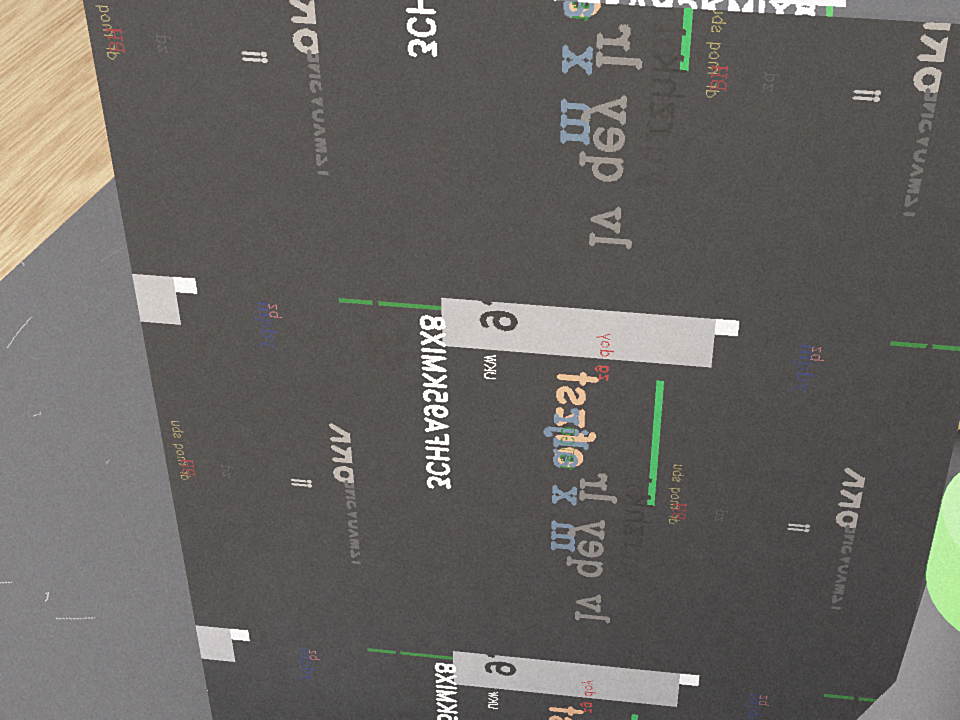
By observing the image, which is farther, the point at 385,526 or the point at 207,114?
the point at 385,526

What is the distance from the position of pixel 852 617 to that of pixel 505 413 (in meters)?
0.111

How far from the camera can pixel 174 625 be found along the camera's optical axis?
576mm

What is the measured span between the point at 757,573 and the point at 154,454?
0.264 m

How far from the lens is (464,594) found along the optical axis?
0.475 m

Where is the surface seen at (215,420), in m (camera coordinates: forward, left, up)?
(0.444, 0.067, -0.015)

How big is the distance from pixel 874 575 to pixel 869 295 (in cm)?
9.2

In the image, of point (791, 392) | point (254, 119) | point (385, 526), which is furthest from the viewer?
point (385, 526)

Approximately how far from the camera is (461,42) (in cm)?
36.2

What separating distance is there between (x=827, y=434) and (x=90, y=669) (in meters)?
0.265

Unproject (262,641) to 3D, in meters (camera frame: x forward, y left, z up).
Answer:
(0.500, 0.062, -0.080)

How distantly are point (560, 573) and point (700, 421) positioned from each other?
6.7cm

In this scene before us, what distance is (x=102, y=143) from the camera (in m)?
2.475

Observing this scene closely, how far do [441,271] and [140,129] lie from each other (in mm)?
74

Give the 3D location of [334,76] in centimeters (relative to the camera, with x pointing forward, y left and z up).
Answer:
(37.2, 3.1, 6.0)

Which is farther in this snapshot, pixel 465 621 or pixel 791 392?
pixel 465 621

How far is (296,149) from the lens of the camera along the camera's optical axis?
38.5 cm

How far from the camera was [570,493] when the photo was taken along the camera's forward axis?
44.4 cm

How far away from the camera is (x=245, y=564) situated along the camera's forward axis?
1.573 feet

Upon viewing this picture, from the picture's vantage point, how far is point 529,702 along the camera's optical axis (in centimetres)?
50.2

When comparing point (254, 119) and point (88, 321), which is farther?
point (88, 321)

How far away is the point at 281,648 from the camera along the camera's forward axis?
1.645 feet

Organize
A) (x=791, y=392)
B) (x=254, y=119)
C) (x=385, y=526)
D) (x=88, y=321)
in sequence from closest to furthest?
(x=254, y=119) → (x=791, y=392) → (x=385, y=526) → (x=88, y=321)
